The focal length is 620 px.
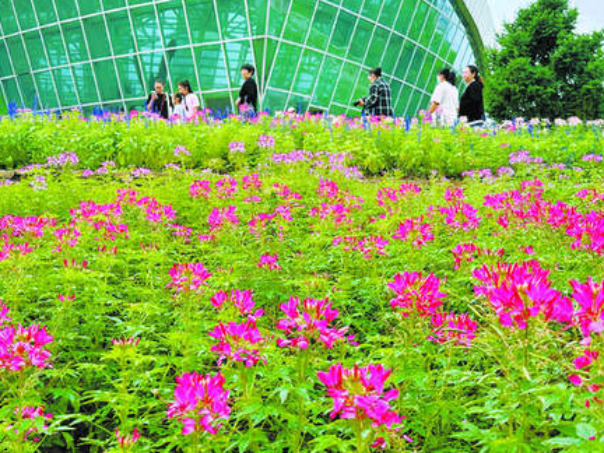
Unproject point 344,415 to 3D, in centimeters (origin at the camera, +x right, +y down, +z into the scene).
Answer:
(9, 43, 151)

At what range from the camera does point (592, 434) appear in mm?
1466

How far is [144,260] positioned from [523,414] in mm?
2402

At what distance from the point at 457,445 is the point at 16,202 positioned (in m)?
4.47

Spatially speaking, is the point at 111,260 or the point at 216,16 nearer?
the point at 111,260

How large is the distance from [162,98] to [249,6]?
21.5 feet

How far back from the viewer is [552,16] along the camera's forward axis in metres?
31.4

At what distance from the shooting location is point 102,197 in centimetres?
517

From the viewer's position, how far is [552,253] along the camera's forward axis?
12.1 ft

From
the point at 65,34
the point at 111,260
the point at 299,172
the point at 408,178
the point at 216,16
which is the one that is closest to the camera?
the point at 111,260

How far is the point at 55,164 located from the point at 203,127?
3.32 meters

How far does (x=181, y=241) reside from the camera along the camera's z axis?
408 centimetres

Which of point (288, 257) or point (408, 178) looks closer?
point (288, 257)

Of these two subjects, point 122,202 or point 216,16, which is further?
point 216,16

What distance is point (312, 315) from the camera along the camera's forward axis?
84.6 inches

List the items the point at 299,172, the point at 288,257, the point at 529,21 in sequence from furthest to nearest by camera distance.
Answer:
the point at 529,21, the point at 299,172, the point at 288,257

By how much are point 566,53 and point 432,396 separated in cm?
3264

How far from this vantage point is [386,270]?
3743 millimetres

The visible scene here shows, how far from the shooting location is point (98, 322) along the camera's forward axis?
121 inches

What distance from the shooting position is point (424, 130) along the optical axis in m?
10.2

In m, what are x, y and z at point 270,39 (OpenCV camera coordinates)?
(-1.01, -5.92, 19.27)

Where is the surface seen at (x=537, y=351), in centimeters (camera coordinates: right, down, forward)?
(71, 37, 202)

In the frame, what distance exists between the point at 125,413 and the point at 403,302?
40.1 inches
